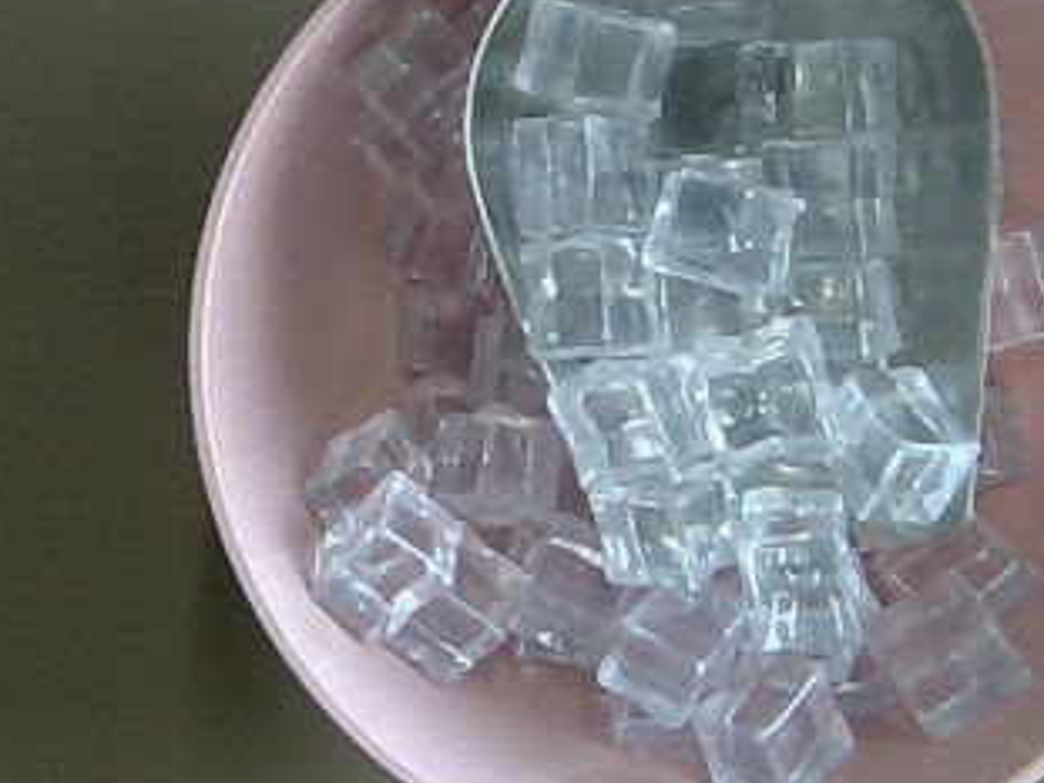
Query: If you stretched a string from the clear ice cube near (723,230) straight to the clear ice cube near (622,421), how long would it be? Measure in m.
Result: 0.042
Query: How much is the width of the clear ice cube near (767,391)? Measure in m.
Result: 0.023
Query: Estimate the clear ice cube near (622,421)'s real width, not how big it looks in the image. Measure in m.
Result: 0.027
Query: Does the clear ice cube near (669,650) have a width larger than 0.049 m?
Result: no
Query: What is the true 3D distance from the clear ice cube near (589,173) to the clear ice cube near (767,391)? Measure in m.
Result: 0.055
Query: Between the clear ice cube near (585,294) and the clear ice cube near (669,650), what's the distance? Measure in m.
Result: 0.073
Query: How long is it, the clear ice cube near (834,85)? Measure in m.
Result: 0.030
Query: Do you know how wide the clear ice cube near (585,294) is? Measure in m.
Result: 0.026
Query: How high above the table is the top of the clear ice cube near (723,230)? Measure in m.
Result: 0.089
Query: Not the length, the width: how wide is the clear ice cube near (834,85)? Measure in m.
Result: 0.018
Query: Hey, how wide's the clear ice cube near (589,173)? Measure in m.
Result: 0.028
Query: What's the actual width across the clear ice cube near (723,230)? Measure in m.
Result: 0.027
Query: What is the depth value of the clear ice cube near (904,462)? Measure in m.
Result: 0.298
